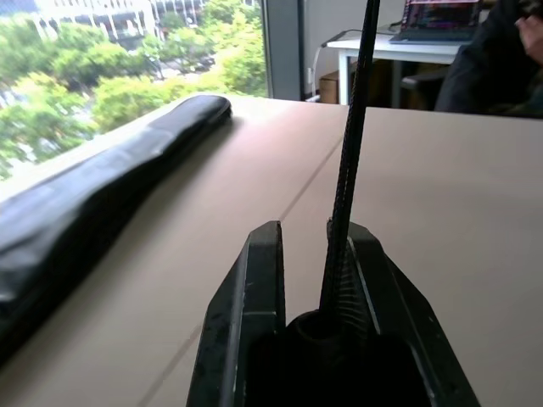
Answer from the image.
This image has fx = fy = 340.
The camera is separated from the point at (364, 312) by 2.5 inches.
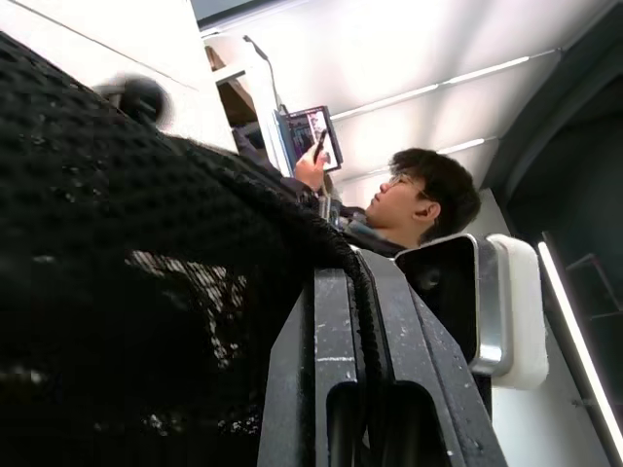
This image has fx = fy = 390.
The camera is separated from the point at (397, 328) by 2.6 inches.
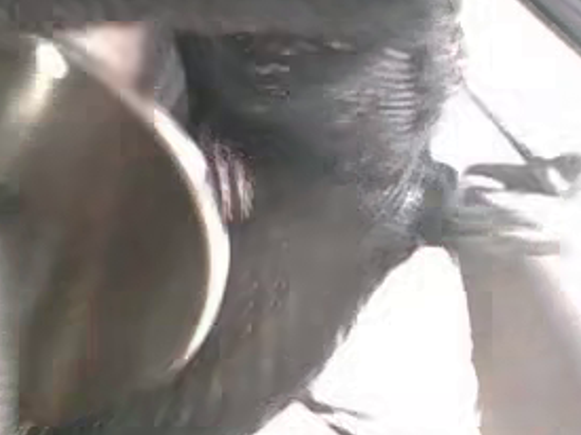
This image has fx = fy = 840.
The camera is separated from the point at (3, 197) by 4.1 inches.
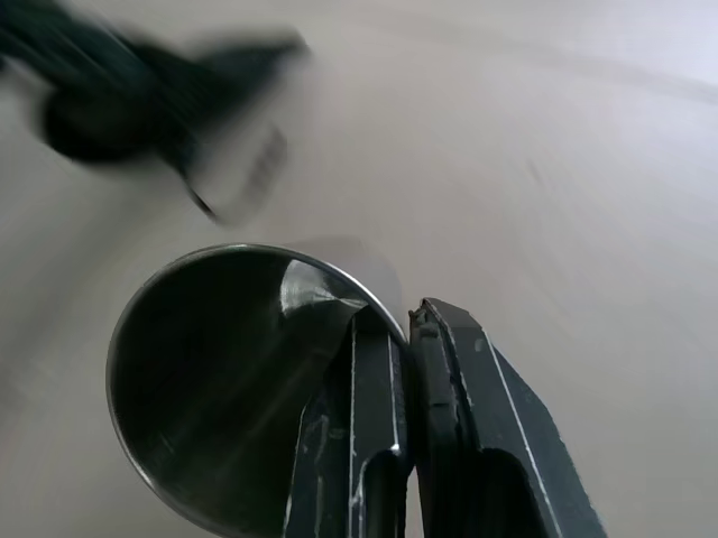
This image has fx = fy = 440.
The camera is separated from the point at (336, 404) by 2.5 inches.
